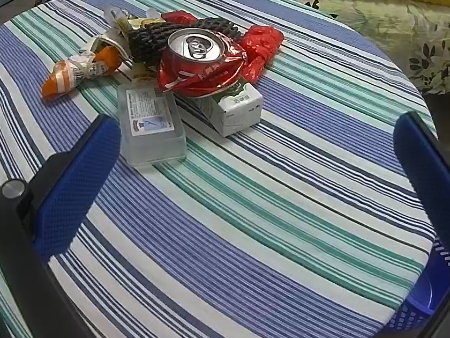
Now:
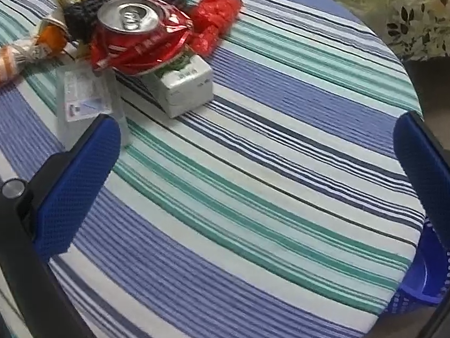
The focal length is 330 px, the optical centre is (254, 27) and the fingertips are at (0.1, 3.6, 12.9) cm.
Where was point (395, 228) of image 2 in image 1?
[412, 238]
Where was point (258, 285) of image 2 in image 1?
[296, 279]
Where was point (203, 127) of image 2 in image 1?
[251, 146]
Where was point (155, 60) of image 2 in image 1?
[215, 86]
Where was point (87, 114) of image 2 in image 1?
[151, 130]
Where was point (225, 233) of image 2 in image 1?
[269, 235]
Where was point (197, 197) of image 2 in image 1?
[245, 204]
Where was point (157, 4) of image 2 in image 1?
[217, 36]
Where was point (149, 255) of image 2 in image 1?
[203, 253]
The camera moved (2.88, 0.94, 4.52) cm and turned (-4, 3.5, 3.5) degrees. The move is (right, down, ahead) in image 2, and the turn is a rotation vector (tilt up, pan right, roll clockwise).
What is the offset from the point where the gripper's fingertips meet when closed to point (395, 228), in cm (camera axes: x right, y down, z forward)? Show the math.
Same point in image 1: (412, 238)
Lens distortion: too large to triangulate
Estimated depth ≈ 19.9 cm
Right of the camera ≈ 10.6 cm
Down from the camera ≈ 15.1 cm
Offset = (right, down, depth) − fingertips = (10.6, 15.1, 19.9) − (0.1, 3.6, 12.9) = (10.5, 11.5, 7.0) cm
If I closed now, would that point be between the fingertips? no
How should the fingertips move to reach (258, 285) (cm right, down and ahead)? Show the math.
Same point in image 1: (296, 279)
Lens distortion: too large to triangulate
Estimated depth ≈ 16.5 cm
Right of the camera ≈ 0.3 cm
Down from the camera ≈ 16.6 cm
Offset = (right, down, depth) − fingertips = (0.3, 16.6, 16.5) − (0.1, 3.6, 12.9) = (0.2, 13.0, 3.6) cm
If I closed now, would that point be between the fingertips? no
